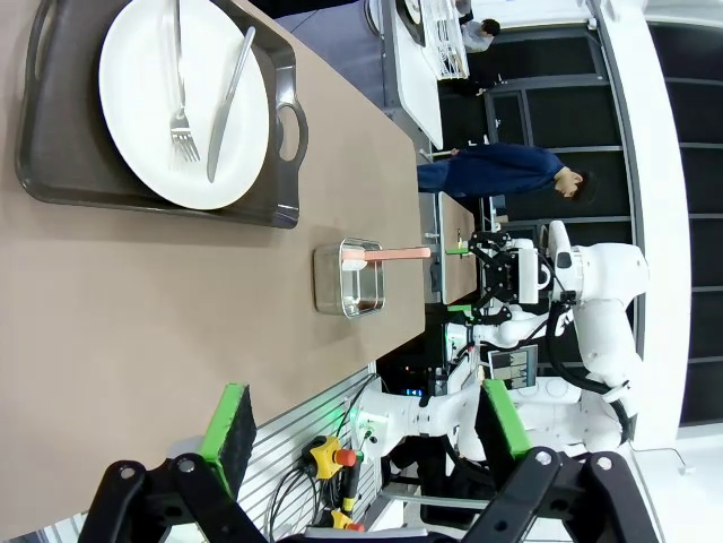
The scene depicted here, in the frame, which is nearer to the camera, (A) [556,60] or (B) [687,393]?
(B) [687,393]

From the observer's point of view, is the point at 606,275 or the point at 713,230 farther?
the point at 713,230

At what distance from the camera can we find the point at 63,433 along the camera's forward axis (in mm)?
257

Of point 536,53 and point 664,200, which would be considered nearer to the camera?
point 664,200

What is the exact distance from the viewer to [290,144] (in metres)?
0.599

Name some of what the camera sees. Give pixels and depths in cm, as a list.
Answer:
- plate [148, 126]: 33.5 cm

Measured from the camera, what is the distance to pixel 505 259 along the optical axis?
0.606 metres

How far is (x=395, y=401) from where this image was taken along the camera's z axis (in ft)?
3.594

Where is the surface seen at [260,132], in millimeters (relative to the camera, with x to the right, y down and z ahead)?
(-127, -184, 491)

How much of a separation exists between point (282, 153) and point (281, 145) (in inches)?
0.60

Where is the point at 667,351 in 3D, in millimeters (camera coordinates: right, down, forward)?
(3193, 762, 3388)

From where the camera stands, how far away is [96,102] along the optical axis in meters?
0.289

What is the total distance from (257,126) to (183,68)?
13.2 centimetres

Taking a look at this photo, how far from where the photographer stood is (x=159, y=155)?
13.85 inches

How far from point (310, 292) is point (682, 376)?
451.6cm

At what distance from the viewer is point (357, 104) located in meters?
0.841

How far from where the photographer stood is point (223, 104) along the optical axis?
43.4 centimetres

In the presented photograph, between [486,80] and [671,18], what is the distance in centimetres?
254.6
